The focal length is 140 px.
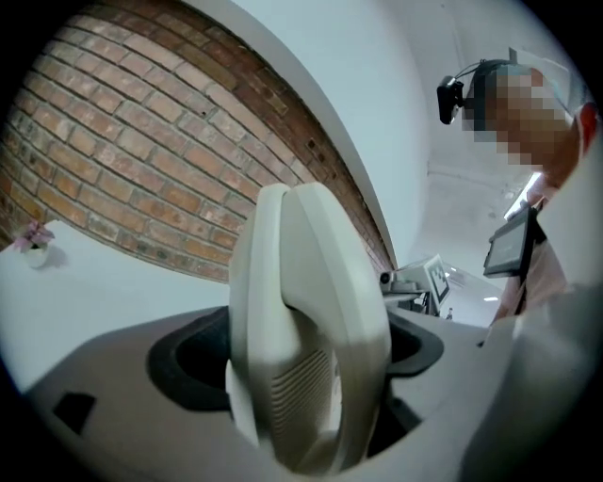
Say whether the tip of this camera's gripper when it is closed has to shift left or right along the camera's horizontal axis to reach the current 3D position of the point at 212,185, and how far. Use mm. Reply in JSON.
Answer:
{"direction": "left", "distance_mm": 258}

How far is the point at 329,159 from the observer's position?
0.569 meters

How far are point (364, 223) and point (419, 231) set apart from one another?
7.754ft

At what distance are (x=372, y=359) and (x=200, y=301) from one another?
1.373 ft

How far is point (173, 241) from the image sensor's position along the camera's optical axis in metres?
0.322

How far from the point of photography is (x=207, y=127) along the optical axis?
0.907 ft

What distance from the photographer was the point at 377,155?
553mm

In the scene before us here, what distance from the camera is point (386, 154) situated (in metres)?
0.608

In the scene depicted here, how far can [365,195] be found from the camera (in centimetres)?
73.3

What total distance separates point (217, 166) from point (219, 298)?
0.386 metres

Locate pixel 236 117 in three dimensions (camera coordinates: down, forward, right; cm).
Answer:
(-35.0, 30.6, -18.7)

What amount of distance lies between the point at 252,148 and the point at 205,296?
460 millimetres

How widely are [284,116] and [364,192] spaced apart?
536 millimetres

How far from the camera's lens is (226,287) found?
453 millimetres

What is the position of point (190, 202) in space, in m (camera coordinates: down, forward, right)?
(-0.102, 0.323, -0.303)

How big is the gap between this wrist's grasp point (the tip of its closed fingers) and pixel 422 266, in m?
0.148

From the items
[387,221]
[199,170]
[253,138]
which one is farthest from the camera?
[387,221]

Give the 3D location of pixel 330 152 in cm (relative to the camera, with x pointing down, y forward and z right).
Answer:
(-38.2, 55.8, 12.2)

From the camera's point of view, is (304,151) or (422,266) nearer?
(422,266)

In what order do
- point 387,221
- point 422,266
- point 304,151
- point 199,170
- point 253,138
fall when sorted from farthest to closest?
point 387,221 → point 304,151 → point 253,138 → point 199,170 → point 422,266

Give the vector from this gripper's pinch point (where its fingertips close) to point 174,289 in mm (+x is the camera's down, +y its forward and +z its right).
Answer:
(76, 179, -343)

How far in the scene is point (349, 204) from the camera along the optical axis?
0.770 metres

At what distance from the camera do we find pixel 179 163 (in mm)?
270

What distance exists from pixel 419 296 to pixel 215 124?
0.561 m

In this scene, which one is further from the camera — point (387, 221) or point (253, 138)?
point (387, 221)

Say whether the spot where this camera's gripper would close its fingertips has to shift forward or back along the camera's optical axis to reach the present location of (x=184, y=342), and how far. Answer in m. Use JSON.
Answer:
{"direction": "back", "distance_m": 0.063}

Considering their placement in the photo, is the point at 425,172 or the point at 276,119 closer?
the point at 276,119
